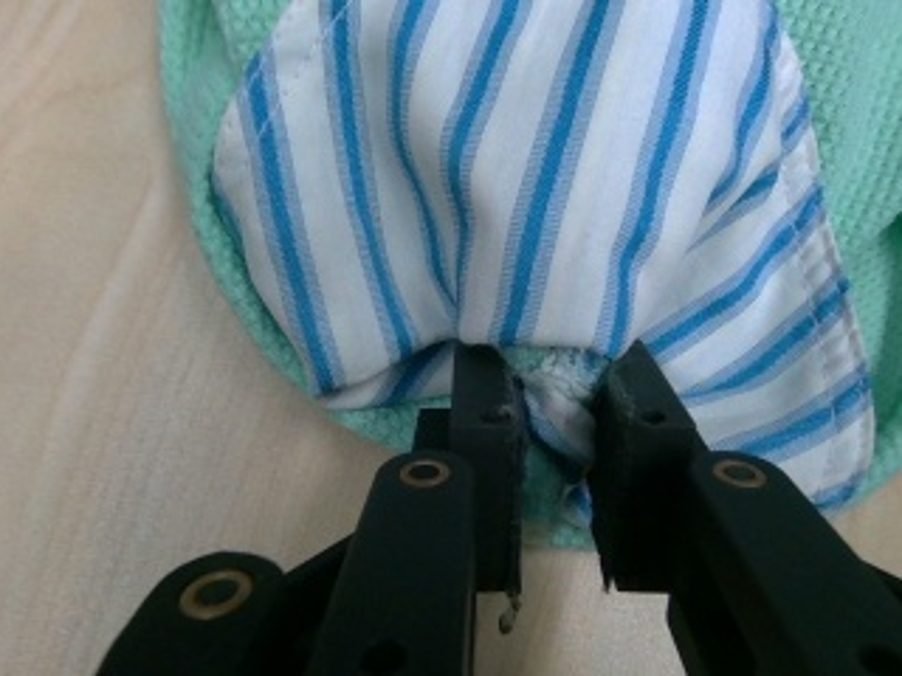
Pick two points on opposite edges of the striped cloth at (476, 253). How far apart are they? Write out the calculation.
Actual span ≈ 8.7 cm
Edges: (246, 253), (835, 253)
Span in the image = 835 - 246 = 589 px
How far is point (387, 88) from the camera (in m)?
0.084
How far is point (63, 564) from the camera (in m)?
0.105
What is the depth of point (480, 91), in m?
0.079
